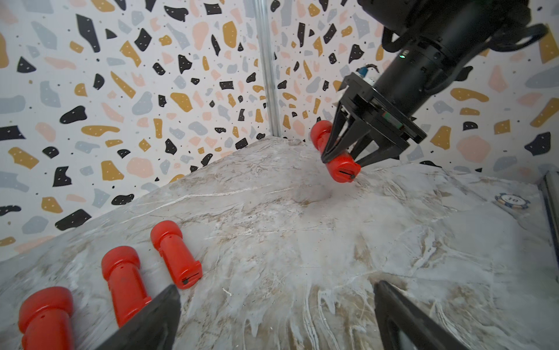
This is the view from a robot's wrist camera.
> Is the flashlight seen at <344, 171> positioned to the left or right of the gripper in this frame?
right
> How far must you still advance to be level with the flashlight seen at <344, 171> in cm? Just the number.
17.8
